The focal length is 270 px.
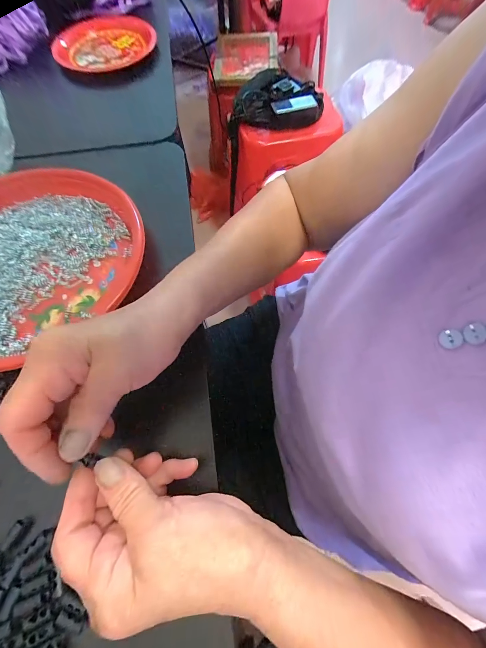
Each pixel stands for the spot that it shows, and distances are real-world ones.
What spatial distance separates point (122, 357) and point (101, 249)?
0.194 meters

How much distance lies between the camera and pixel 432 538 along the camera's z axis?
15.0 centimetres

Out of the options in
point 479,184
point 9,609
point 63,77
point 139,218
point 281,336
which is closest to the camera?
point 479,184

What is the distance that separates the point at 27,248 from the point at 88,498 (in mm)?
266

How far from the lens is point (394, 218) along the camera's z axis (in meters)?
0.170

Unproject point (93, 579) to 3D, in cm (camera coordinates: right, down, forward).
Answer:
(-7.6, 13.1, 13.9)

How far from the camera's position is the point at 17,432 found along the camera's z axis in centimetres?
14.8

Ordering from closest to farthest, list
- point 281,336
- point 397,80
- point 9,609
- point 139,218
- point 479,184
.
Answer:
point 479,184 → point 9,609 → point 139,218 → point 281,336 → point 397,80

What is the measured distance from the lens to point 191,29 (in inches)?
41.68

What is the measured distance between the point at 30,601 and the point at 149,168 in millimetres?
469

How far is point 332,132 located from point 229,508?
3.466ft

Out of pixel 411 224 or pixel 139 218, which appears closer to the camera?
pixel 411 224

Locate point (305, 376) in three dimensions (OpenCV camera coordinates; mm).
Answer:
(55, 47, 242)

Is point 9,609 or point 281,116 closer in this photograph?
point 9,609

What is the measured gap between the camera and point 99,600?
0.436 ft

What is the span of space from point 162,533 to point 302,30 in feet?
7.764

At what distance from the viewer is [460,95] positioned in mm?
154

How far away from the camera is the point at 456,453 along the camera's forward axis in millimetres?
149

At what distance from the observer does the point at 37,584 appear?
0.626ft

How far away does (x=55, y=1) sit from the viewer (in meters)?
0.471

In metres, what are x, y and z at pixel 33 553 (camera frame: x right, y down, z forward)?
(-0.153, 0.168, 0.199)

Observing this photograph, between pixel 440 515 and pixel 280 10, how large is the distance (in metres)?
2.268

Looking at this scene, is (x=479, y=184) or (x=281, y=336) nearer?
(x=479, y=184)
